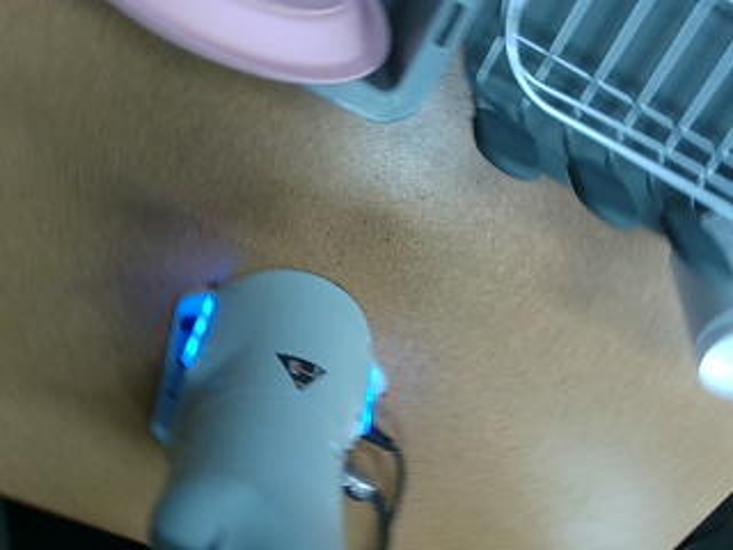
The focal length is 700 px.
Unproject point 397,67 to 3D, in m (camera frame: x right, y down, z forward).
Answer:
(0.009, -0.102, 0.347)

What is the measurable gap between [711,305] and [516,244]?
18.5cm

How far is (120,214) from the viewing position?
1.762 feet

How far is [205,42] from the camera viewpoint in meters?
0.289

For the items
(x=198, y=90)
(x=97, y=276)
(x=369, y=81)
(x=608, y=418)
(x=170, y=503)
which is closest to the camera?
(x=369, y=81)

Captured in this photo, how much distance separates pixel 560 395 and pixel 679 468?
150 mm

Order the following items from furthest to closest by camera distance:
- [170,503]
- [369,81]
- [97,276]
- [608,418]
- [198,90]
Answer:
[608,418]
[97,276]
[198,90]
[170,503]
[369,81]

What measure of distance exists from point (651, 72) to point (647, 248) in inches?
6.77

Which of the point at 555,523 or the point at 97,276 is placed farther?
the point at 555,523

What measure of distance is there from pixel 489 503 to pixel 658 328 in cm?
23.7

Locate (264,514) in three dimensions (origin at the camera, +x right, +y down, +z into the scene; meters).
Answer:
(-0.063, 0.133, 0.390)

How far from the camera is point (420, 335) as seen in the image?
593mm

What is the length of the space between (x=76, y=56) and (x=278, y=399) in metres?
0.272

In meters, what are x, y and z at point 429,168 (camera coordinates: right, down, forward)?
(0.038, -0.079, 0.524)

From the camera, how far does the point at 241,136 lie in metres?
0.510

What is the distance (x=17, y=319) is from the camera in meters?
0.580

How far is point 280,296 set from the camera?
53.5 cm

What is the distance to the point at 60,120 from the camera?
1.649ft

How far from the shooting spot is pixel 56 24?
471mm

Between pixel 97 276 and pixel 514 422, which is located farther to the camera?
pixel 514 422

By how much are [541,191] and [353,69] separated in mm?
246

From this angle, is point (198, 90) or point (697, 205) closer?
point (697, 205)

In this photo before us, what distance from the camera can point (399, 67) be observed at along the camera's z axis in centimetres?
34.5
